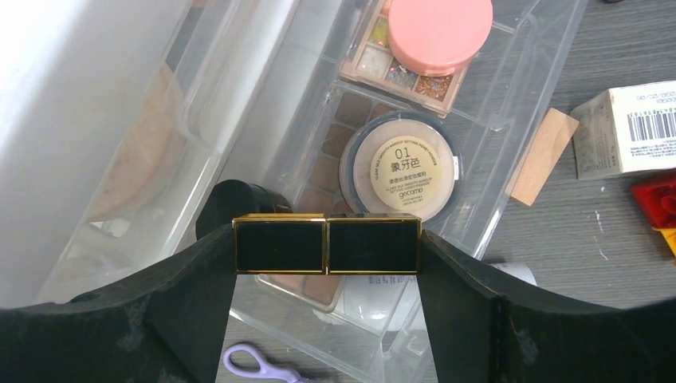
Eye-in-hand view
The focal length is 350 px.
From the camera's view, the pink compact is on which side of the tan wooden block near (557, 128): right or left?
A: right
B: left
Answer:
B
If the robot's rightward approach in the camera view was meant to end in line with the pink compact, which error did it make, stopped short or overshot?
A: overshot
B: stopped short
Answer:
B
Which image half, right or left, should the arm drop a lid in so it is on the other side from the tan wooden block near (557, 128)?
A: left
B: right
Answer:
A
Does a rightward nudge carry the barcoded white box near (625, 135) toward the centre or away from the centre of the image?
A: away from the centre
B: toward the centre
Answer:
A
